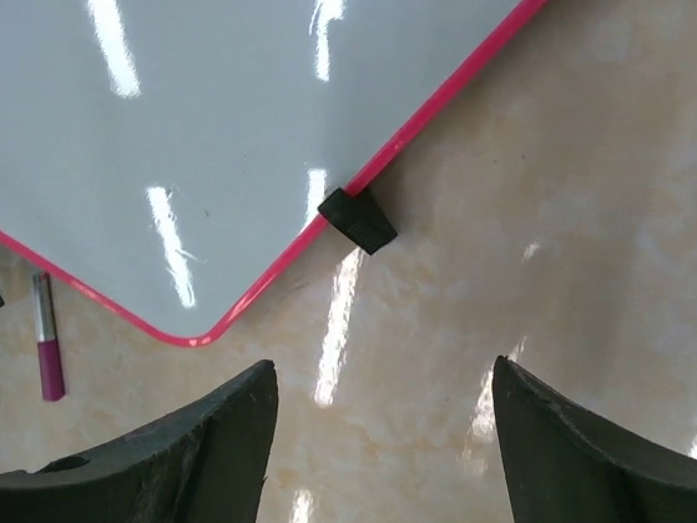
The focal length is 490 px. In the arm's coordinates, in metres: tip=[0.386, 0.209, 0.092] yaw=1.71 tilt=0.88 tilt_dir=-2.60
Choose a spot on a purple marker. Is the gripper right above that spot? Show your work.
Purple marker: pixel (51, 373)
Spot straight below the gripper: (457, 338)
Offset right in the picture ≈ -0.292 m
Offset up in the picture ≈ -0.046 m
Picture right, in the arm's axes = (cos(yaw), sin(yaw)) = (cos(1.71), sin(1.71)) = (-0.139, 0.990)
Picture up, in the arm's axes = (-sin(yaw), cos(yaw)) = (-0.990, -0.139)
Move = offset right * picture right + offset up * picture up = -0.292 * (-0.139, 0.990) + (-0.046) * (-0.990, -0.139) = (0.086, -0.283) m
Goal = tip + move = (0.386, 0.209) + (0.086, -0.283) = (0.472, -0.074) m
Length of the move = sqrt(0.086^2 + (-0.283)^2) = 0.296 m
Lined up (within 0.02 m)? 0.296 >= 0.02, so no
